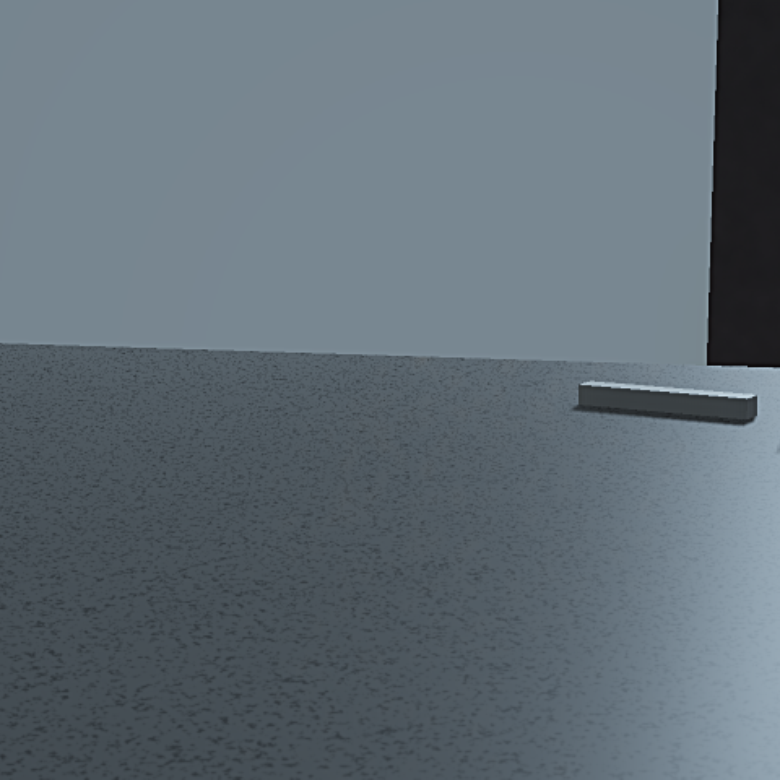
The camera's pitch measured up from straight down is 82 deg.
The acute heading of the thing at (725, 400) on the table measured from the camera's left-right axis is 32 deg.
